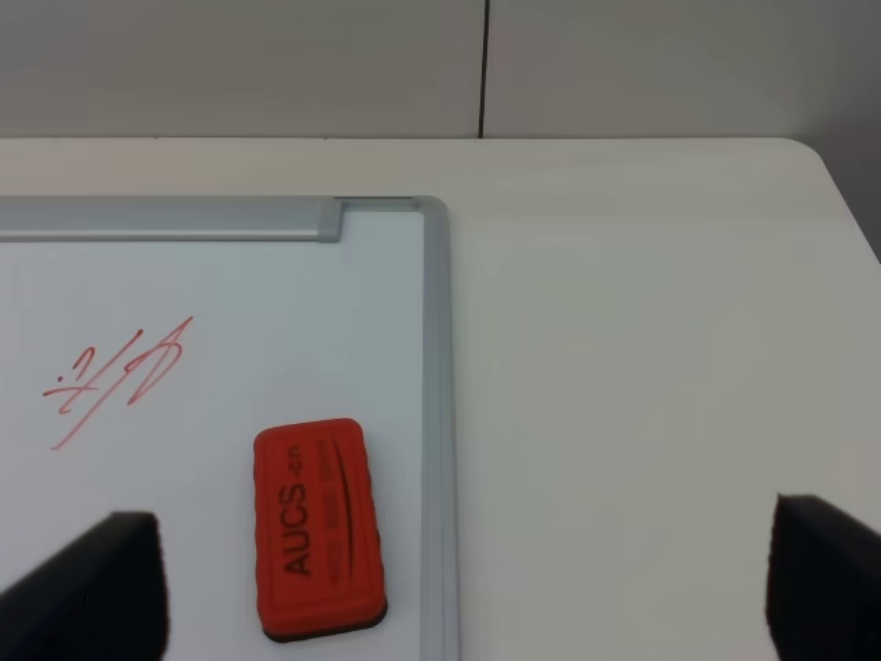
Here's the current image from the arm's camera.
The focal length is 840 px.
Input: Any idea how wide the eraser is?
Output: roughly 5.4cm
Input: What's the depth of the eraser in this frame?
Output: roughly 37.9cm
